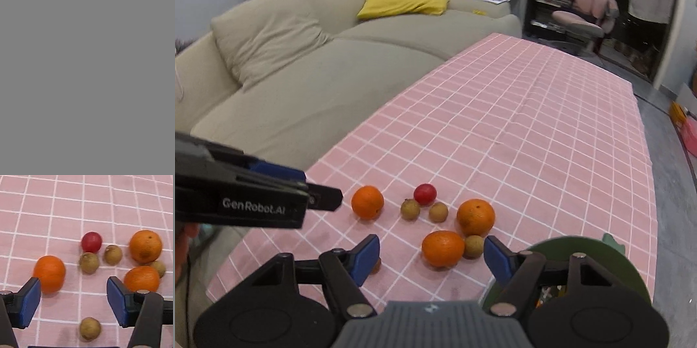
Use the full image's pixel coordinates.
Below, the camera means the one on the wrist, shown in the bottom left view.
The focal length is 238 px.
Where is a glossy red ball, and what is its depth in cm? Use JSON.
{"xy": [91, 242], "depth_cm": 31.0}
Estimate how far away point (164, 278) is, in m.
0.32
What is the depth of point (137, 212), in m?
0.38
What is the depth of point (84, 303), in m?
0.28
